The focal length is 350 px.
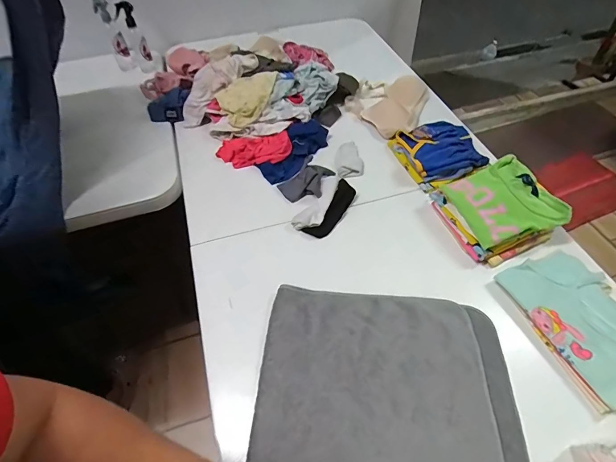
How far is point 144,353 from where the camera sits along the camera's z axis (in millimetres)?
1284

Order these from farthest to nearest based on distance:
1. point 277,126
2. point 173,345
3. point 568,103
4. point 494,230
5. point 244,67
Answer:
point 568,103 > point 173,345 > point 244,67 > point 277,126 > point 494,230

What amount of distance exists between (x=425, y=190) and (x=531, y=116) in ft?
5.99

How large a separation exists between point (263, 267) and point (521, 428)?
0.49 metres

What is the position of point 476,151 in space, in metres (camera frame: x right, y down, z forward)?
(0.399, -0.187, 0.834)

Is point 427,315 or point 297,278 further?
point 297,278

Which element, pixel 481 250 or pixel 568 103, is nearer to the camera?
pixel 481 250

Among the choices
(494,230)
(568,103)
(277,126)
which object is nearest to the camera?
(494,230)

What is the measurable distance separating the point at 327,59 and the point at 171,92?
19.62 inches

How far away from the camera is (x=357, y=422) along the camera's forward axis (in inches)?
20.10

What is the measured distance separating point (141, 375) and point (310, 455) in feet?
3.26

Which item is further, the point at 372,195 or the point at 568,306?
the point at 372,195

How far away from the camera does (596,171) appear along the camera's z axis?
184.0cm

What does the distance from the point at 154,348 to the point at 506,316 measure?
116.2 centimetres

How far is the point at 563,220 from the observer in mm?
650

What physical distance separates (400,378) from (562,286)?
1.098 ft

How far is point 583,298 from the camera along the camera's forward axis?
0.60 metres

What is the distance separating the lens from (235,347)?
2.047ft

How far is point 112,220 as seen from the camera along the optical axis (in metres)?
0.81

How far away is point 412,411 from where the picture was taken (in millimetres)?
521

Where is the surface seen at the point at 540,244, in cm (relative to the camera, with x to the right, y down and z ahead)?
(46.5, 2.6, 70.7)

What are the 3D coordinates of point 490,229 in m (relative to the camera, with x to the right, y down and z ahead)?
(0.340, -0.003, 0.659)

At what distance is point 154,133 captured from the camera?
96.5cm
